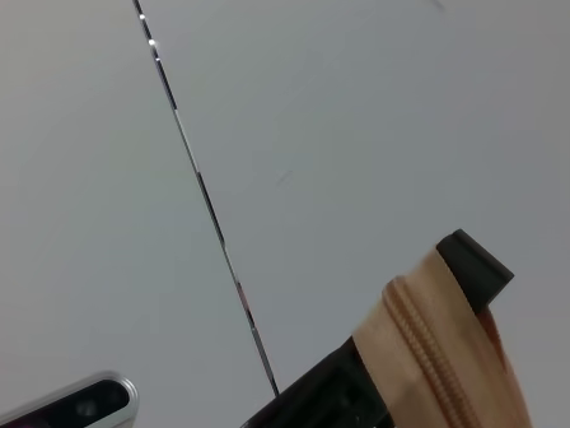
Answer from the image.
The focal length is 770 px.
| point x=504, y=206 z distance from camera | 66.3 cm |
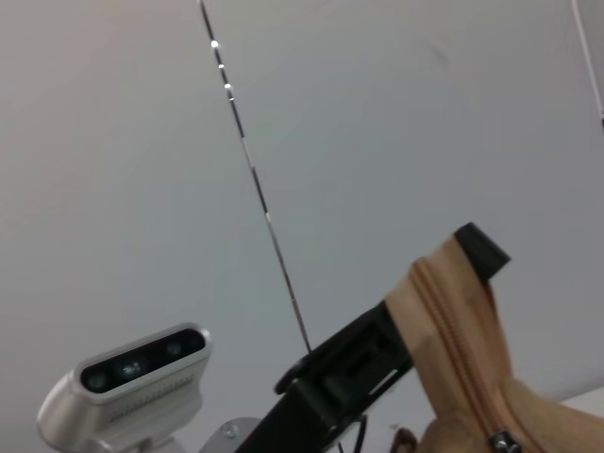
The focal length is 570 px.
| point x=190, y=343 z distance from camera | 33.4 cm |
